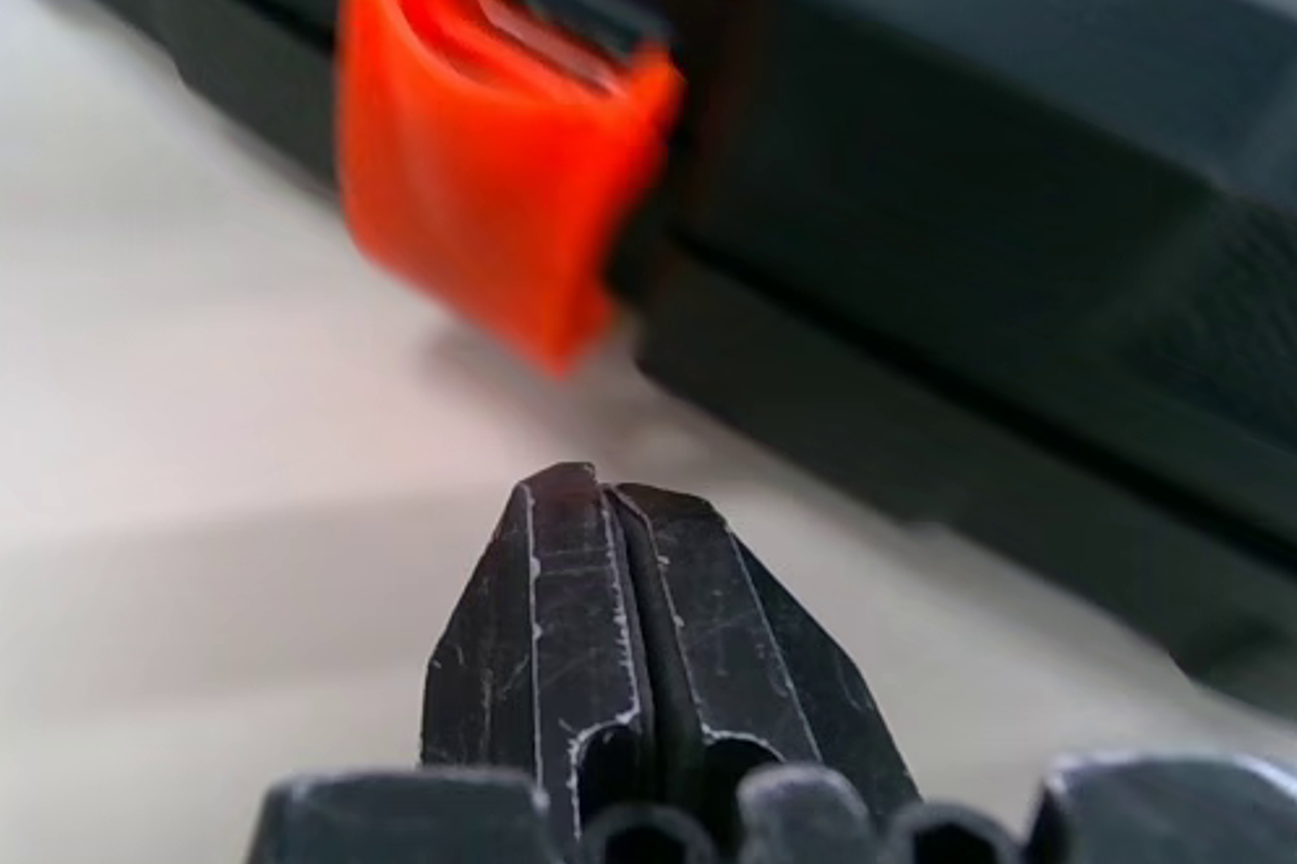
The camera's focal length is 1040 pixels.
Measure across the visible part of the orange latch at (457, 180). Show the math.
Actual size ≈ 2.8 cm
Endpoints: (404, 280), (541, 25)
Apparent size = √((541 − 404)² + (280 − 25)²) = 289 px
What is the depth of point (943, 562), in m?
0.113
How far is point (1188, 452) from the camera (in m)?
0.088
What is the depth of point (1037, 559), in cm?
10.9
